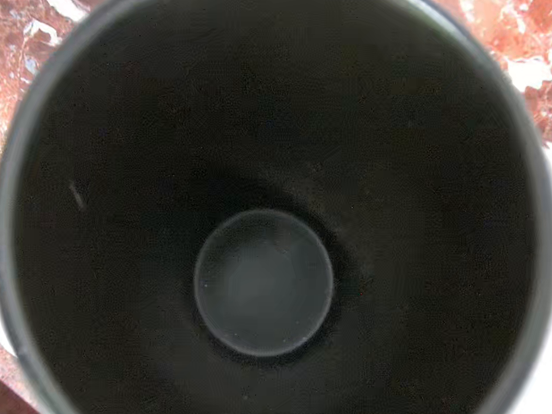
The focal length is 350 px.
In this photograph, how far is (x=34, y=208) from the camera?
2.27 inches

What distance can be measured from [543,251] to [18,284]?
8.1 cm

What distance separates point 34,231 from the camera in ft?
0.186

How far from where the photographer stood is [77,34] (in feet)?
0.205

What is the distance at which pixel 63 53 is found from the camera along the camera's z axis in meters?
0.061

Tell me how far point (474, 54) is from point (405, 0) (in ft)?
0.051

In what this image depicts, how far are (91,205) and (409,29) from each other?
0.073m

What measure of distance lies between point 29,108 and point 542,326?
0.086 metres

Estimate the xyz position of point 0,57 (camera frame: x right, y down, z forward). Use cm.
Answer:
(-15.4, -7.7, 19.9)

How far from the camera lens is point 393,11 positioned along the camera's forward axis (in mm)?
73

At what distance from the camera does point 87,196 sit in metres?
0.074

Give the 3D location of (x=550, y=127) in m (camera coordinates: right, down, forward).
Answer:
(0.141, -0.037, 0.194)

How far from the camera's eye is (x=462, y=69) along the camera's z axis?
7.1 cm

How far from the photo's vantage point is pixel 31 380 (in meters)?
0.045

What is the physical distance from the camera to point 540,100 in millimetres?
196

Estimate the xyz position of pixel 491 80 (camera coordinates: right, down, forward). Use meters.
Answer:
(0.038, -0.021, 0.067)
